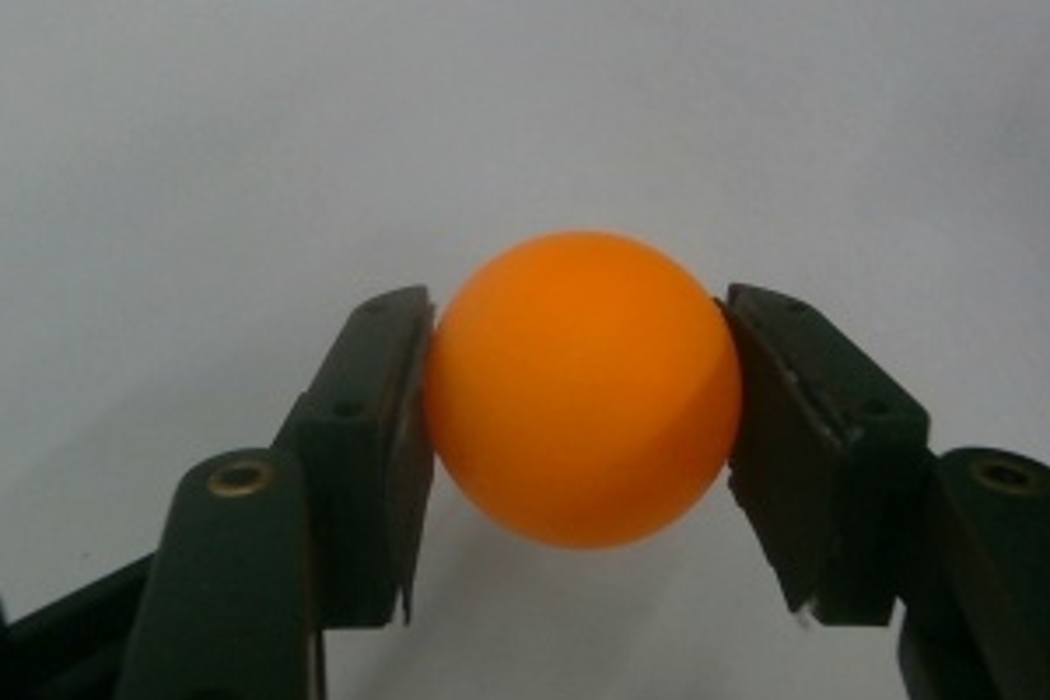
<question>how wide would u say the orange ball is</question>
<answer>33 mm</answer>
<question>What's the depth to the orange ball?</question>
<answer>70 mm</answer>
